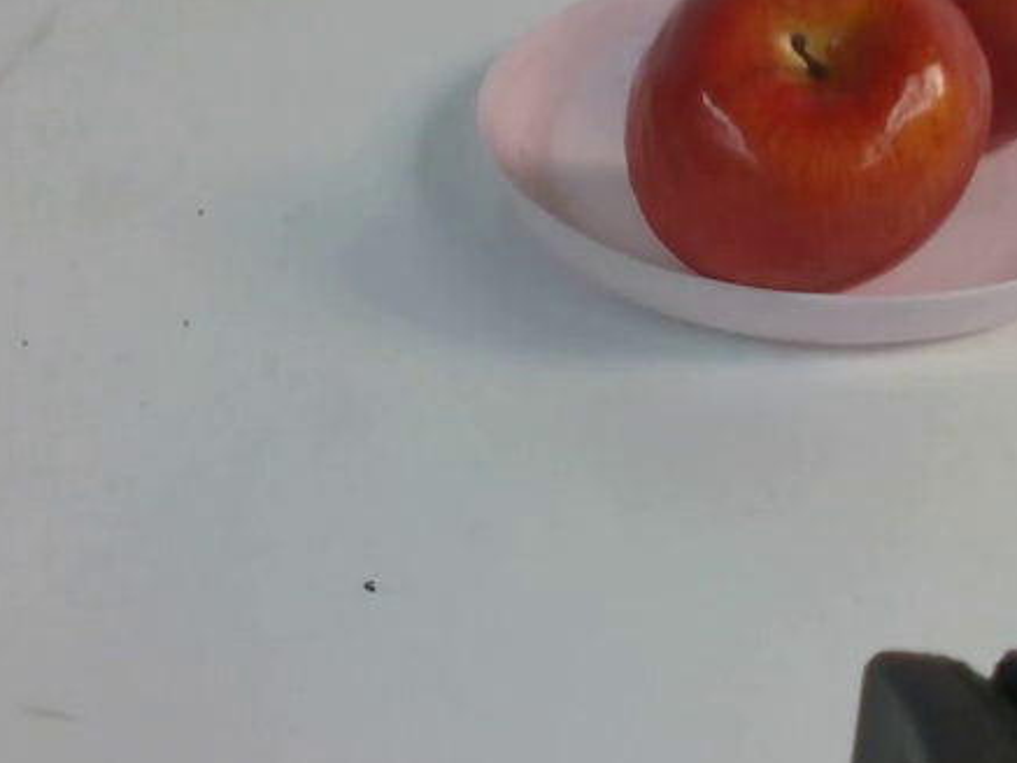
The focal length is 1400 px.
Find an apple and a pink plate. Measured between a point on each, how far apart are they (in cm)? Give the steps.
Apple: at (806, 112), depth ≈ 30.3 cm
Pink plate: at (578, 117), depth ≈ 42.3 cm
Offset across the image ≈ 4.6 cm
Depth offset = 42.3 - 30.3 = 12.0 cm
Total distance = √(offset across the image² + depth offset²) = √(4.6² + 12.0²) = 12.9 cm
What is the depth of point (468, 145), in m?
0.42
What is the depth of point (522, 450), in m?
0.32
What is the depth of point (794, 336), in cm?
33.4
